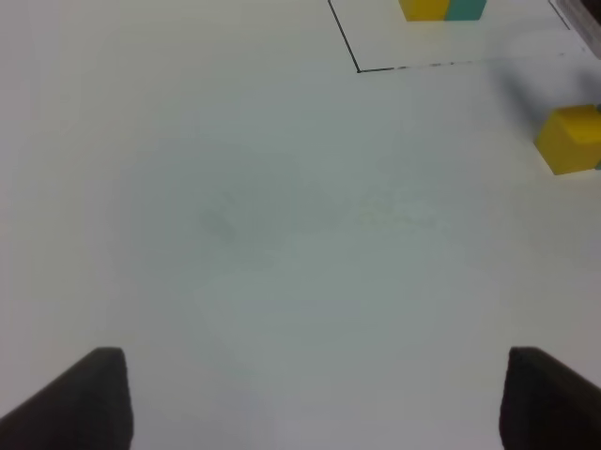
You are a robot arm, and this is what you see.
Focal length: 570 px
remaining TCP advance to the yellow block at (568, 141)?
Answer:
~32.8 centimetres.
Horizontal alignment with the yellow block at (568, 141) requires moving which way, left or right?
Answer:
Right.
